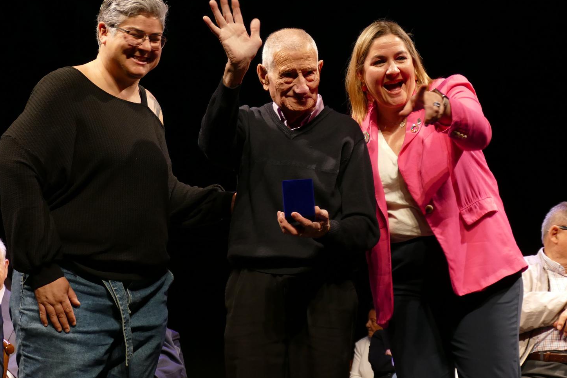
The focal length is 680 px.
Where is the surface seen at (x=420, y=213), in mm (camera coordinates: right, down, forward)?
(367, 66, 1832)

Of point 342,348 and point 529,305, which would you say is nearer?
point 342,348

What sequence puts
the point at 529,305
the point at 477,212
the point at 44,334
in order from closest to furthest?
1. the point at 44,334
2. the point at 477,212
3. the point at 529,305

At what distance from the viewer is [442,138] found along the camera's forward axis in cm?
181

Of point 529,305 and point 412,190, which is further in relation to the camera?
point 529,305

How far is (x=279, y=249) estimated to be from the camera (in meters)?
1.65

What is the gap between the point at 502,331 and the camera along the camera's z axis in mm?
1735

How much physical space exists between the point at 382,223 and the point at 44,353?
2.95 ft

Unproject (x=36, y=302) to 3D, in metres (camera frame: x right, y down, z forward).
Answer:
(-0.55, 0.25, 1.51)

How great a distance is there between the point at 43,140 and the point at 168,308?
3.27m

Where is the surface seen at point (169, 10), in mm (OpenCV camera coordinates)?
(-745, -1168, 4412)

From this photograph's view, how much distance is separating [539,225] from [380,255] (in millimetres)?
3414

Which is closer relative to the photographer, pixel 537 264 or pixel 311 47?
pixel 311 47

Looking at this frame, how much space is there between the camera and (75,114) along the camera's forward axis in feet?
5.17

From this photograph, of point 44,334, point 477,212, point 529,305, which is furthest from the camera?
point 529,305

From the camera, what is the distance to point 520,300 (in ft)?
5.97

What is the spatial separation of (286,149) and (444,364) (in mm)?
701

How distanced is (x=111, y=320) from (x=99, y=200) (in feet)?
0.92

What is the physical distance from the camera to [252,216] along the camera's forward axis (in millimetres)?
1708

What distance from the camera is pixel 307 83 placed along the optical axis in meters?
1.74

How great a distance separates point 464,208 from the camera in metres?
1.79

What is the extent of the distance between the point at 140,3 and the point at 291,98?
0.44m

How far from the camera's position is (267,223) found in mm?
1682
